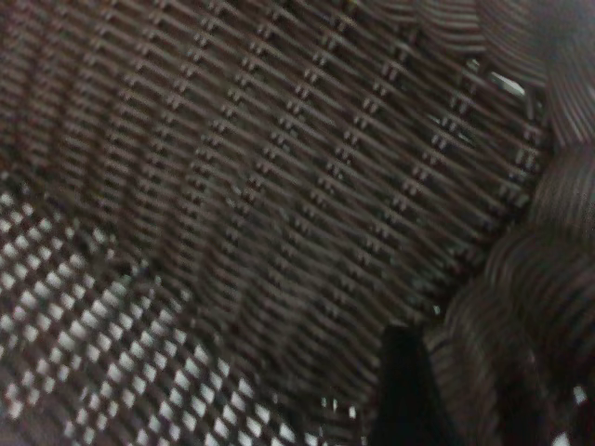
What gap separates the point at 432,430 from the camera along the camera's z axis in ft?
0.28

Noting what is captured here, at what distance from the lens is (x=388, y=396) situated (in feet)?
0.32

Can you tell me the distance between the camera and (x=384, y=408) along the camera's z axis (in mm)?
94

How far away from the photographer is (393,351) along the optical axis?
112mm
